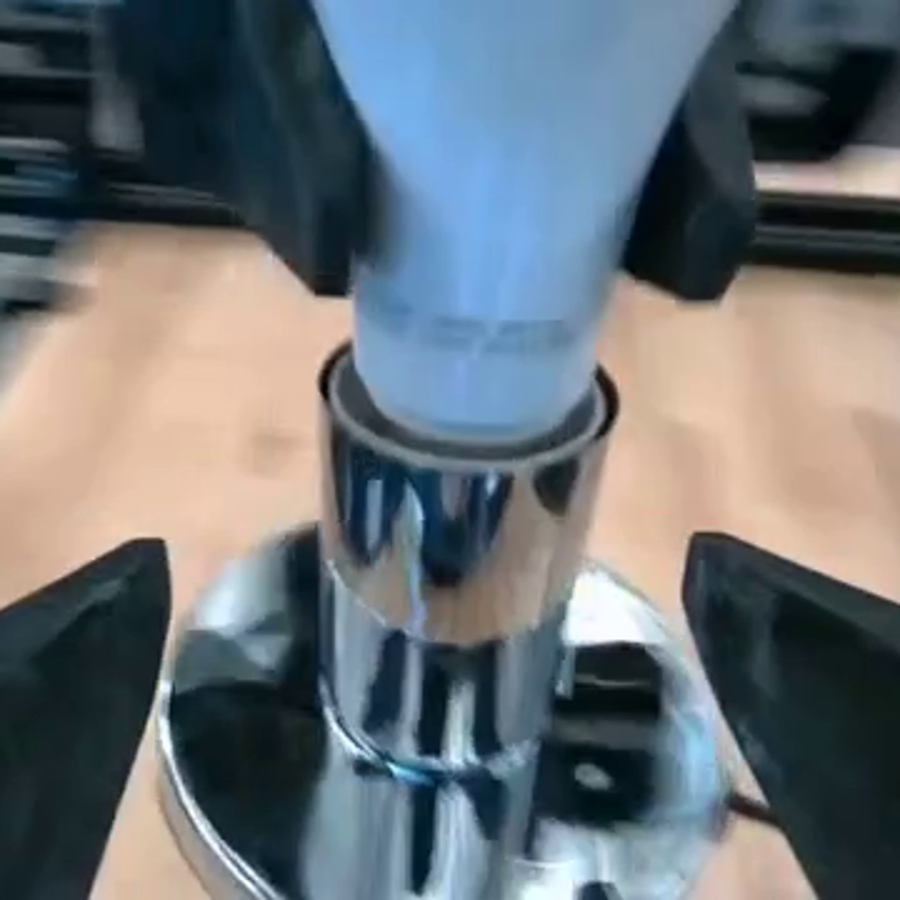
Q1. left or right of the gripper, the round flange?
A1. left

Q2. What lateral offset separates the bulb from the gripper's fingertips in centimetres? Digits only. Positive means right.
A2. +0.3

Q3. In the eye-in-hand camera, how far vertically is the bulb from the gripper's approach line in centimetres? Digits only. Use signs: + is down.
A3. -6.0

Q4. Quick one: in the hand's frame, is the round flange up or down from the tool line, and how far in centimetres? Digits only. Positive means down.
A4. +5.4

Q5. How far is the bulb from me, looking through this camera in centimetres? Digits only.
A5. 6.7

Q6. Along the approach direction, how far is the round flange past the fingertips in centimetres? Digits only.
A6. 2.0

